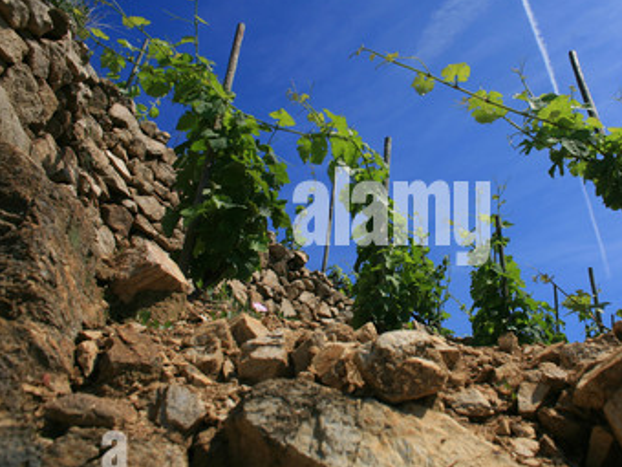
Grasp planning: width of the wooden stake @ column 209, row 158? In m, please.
0.04 meters
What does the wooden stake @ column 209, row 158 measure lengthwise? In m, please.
1.45 meters
